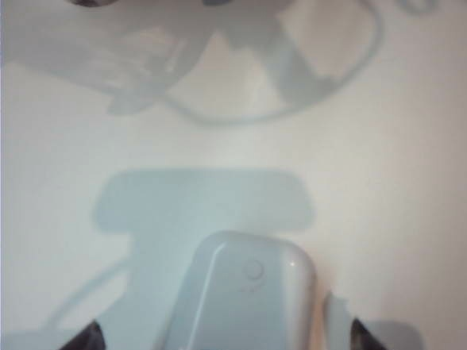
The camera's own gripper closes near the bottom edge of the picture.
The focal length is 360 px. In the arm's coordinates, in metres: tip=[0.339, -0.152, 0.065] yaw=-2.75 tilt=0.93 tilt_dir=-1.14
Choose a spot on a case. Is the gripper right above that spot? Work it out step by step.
Case: at (239, 305)
Where the gripper would land: (229, 337)
Offset right in the picture ~ 0.002 m
Offset up in the picture ~ 0.009 m
Picture right, in the arm's axes = (cos(yaw), sin(yaw)) = (cos(-2.75), sin(-2.75)) = (-0.924, -0.382)
Picture up, in the arm's axes = (-sin(yaw), cos(yaw)) = (0.382, -0.924)
Move = offset right * picture right + offset up * picture up = 0.002 * (-0.924, -0.382) + 0.009 * (0.382, -0.924) = (0.002, -0.009) m
Goal = tip + move = (0.339, -0.152) + (0.002, -0.009) = (0.341, -0.161) m
Distance to move = sqrt(0.002**2 + (-0.009)**2) = 0.009 m
Lined up (within 0.02 m)? 0.009 < 0.02, so yes
